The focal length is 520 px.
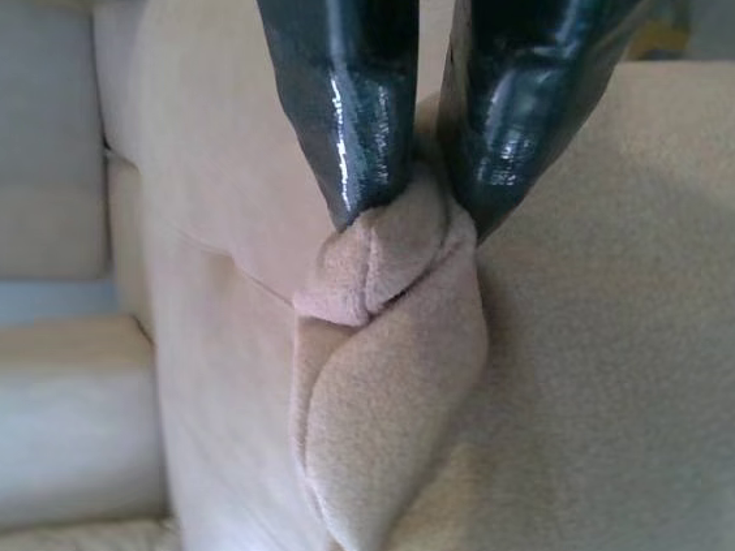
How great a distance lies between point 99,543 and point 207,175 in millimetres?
716

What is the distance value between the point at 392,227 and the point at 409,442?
1.39 inches

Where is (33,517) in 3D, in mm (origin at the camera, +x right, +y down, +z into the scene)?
(-587, 426, 891)

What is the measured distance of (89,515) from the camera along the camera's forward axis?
91.8 centimetres

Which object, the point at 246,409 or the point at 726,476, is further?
the point at 246,409

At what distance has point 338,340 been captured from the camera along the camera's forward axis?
0.260ft

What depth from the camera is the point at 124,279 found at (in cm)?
111.0

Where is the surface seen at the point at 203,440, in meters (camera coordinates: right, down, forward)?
(-0.218, 0.221, 0.685)

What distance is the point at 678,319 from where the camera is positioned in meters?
0.103

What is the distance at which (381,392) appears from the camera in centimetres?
7.8

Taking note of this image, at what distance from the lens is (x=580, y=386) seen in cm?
10.0

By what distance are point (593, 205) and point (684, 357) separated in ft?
0.116

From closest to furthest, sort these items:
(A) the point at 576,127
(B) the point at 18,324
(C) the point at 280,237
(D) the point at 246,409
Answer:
(A) the point at 576,127 < (C) the point at 280,237 < (D) the point at 246,409 < (B) the point at 18,324

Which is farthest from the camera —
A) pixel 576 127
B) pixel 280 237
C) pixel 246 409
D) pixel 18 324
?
pixel 18 324

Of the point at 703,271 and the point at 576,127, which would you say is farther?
the point at 703,271

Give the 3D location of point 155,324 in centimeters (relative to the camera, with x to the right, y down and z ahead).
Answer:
(-35.9, 8.4, 87.5)

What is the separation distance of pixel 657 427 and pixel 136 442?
3.203ft

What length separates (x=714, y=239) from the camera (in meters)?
0.107

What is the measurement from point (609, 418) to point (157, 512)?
1.046 metres

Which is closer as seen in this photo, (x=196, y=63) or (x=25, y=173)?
(x=196, y=63)

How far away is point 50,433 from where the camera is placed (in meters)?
0.863

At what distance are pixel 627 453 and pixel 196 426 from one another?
70.1cm

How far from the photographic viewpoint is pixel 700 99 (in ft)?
0.384
